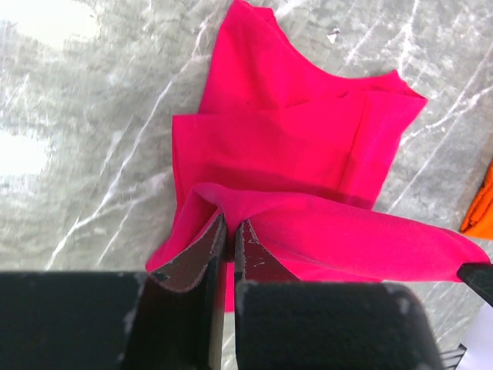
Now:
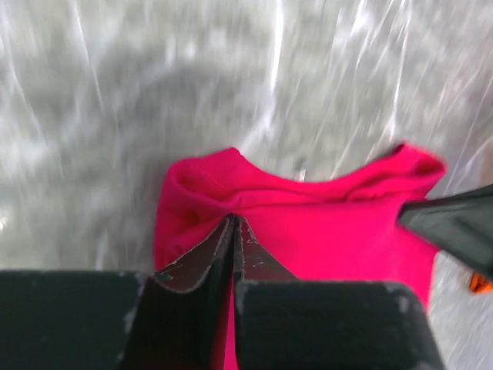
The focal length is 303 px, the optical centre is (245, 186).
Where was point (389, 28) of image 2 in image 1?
out of view
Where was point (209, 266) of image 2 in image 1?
on the gripper
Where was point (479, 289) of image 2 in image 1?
[468, 230]
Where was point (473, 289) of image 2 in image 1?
[462, 230]
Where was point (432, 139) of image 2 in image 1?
[443, 56]
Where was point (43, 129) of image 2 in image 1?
out of view
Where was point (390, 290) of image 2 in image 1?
on the gripper
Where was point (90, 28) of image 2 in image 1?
out of view
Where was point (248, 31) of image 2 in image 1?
out of view
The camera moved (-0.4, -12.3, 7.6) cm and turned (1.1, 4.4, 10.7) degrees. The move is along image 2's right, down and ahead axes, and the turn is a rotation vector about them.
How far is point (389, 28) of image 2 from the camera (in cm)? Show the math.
In image 1: out of view, so can't triangulate
Estimated depth: about 18.7 cm
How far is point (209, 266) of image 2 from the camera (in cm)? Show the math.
In image 1: it moves with the camera, so can't triangulate
Estimated depth: about 8.5 cm
